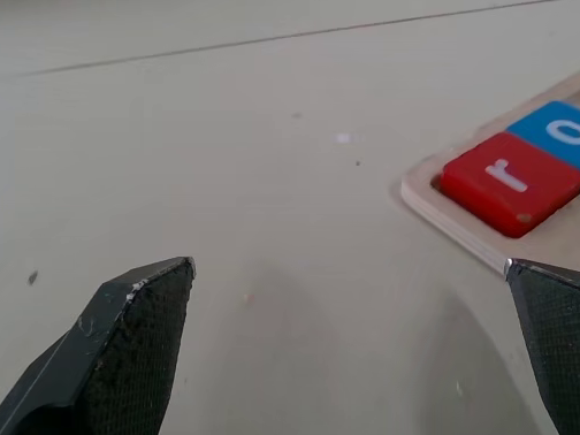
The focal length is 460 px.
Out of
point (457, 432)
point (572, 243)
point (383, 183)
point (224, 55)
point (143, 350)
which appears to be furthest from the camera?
point (224, 55)

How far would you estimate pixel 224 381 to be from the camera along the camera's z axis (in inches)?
4.14

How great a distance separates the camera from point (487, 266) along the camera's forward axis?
0.413 feet

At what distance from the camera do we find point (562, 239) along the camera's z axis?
0.12 meters

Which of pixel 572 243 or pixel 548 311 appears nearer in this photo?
pixel 548 311

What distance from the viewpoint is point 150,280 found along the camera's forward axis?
79 millimetres

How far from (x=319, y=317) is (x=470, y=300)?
41 mm

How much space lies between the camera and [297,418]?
99 mm

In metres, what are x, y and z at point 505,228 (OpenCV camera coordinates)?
(0.061, 0.003, 0.126)

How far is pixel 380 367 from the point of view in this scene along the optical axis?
4.21 inches

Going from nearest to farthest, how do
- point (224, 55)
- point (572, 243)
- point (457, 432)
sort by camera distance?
point (457, 432) → point (572, 243) → point (224, 55)

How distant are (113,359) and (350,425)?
0.188ft

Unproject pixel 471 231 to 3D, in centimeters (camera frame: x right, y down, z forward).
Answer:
(5.2, 0.4, 12.8)

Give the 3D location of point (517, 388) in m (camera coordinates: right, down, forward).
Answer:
(0.052, 0.039, 0.100)

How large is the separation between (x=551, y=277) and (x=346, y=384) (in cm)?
5.1

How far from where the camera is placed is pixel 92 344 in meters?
0.06

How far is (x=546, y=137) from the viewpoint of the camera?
144mm

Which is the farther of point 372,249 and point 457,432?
point 372,249

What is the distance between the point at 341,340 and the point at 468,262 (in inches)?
1.76

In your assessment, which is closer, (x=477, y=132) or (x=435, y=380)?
(x=435, y=380)

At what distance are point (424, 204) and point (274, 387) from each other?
72 millimetres

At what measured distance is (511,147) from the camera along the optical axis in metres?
0.14
